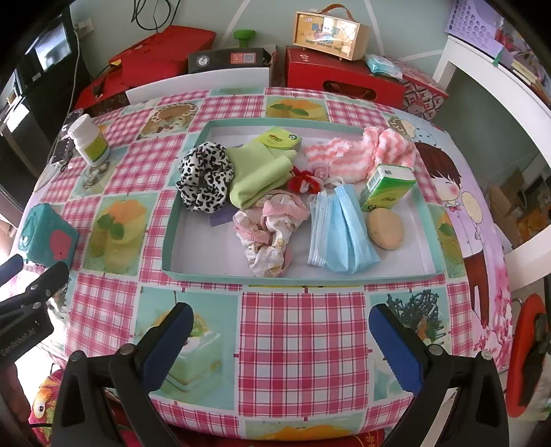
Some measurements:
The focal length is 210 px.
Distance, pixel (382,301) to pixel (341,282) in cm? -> About 5.9 cm.
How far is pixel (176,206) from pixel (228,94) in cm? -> About 30.0 cm.
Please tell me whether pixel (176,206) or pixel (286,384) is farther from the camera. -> Pixel (176,206).
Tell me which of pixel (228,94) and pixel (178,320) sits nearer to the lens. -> Pixel (178,320).
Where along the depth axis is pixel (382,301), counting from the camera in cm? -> About 19.6 cm.
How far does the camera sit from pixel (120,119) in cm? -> About 32.4 cm.
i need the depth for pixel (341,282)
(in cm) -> About 18.5 cm.
